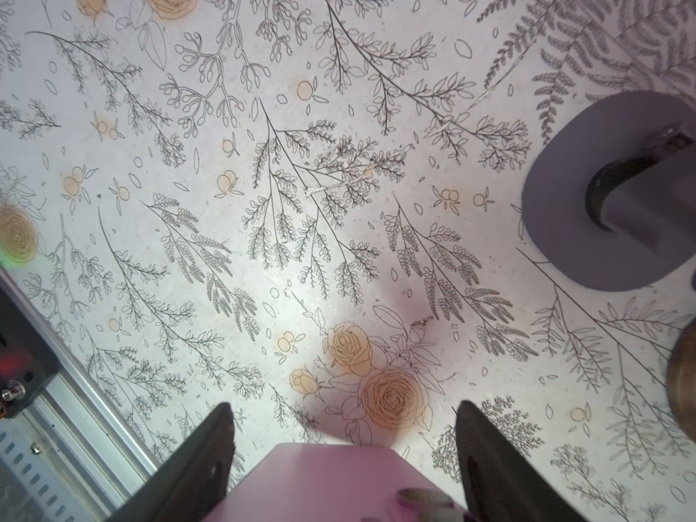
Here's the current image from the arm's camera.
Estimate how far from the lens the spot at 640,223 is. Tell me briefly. Close to 3.6 inches.
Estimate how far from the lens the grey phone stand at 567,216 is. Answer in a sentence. It's 5.8 inches away.
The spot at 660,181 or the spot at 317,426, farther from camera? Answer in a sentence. The spot at 317,426 is deeper.
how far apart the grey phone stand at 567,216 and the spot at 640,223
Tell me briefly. 2.3 inches
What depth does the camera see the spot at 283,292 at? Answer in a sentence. It's 7.2 inches away.
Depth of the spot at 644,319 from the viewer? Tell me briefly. Looks like 5.9 inches.
